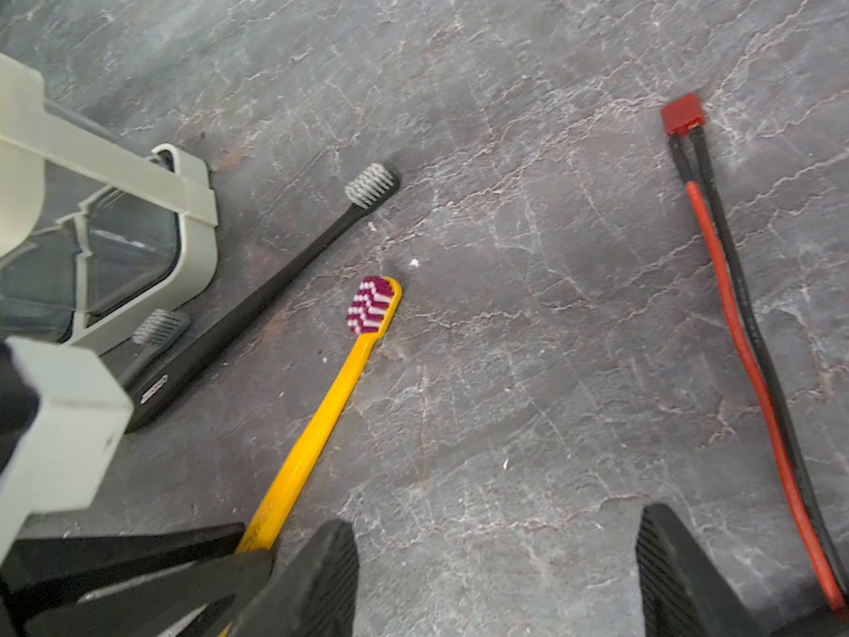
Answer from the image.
- How far should the end effector advance along its axis to be level with the black brush at (162, 383)? Measure in meters. Tell me briefly.
- It's 0.138 m.
- The black brush at (162, 383) is on the left or the right of the end effector? Tell me briefly.
- The answer is left.
- gap between jaw tips and the grey brush at (162, 326)? Measure in meters. Tell me briefly.
- It's 0.228 m.
